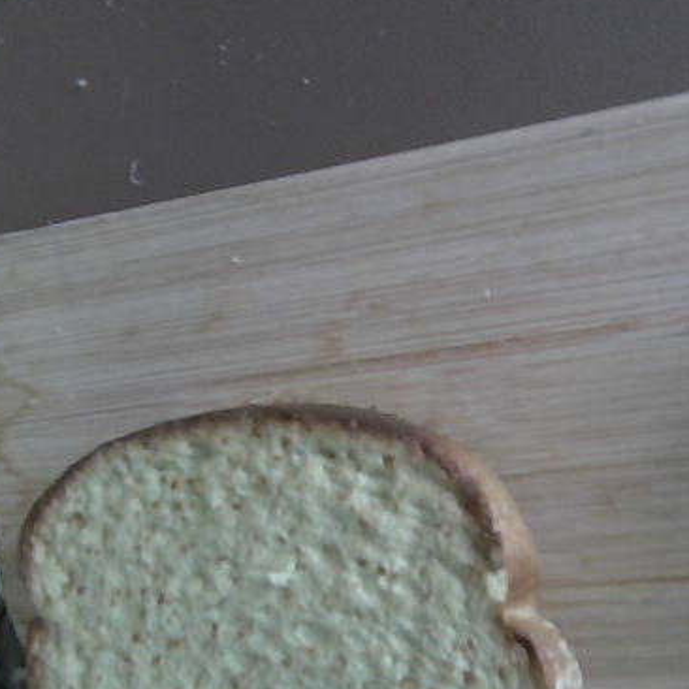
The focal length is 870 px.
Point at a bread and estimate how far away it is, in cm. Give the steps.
Position in the image: (298, 669)
Endpoints: (27, 640), (561, 640)
Apparent span = 561 - 27 = 534 px
Physical span ≈ 10.7 cm
Distance = focal length × physical span / apparent span = 870 × 10.7 / 534 = 17.4 cm
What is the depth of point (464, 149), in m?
0.16
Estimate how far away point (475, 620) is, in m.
0.15
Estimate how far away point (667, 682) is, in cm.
16.5
